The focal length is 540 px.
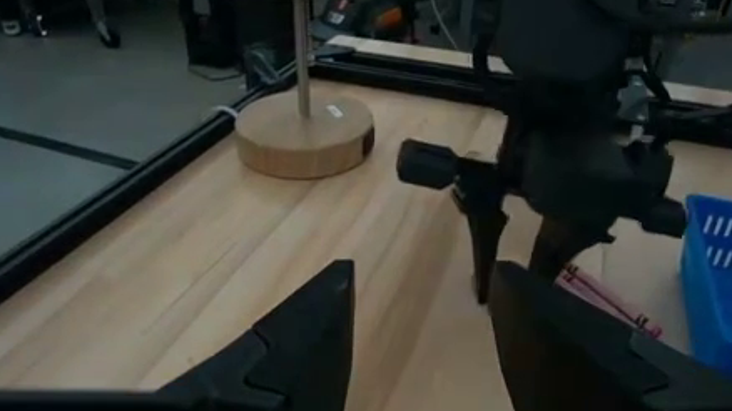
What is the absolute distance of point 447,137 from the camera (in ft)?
1.92

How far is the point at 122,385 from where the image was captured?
0.32 m

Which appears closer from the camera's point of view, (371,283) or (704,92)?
(371,283)

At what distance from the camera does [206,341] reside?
13.83 inches

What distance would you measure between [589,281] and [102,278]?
1.169 ft

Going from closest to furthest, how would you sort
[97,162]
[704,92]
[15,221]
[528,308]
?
[528,308], [704,92], [15,221], [97,162]

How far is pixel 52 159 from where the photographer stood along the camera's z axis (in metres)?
2.20

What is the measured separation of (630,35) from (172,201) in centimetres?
38.9

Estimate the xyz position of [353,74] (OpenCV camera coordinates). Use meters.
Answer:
(-0.016, -0.172, 0.705)

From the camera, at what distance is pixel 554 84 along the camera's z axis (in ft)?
0.81

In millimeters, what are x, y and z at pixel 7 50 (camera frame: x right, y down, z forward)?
(-2147, -928, 3242)

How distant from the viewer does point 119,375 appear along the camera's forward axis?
329 mm

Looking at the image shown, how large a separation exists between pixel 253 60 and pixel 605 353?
66.9 centimetres

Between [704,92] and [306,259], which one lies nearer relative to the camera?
[306,259]

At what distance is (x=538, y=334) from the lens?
8.1 cm

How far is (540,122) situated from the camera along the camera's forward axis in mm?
303

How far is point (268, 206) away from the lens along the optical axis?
1.565ft

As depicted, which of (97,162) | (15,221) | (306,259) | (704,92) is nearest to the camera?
(306,259)

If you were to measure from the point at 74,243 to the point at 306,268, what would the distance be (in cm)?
18.4

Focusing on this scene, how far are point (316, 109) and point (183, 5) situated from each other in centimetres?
263.5

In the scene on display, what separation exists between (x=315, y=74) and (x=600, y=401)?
69.6 centimetres

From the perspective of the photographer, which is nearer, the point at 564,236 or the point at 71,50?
the point at 564,236

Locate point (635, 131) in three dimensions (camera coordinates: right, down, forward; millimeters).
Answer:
(300, -83, 591)
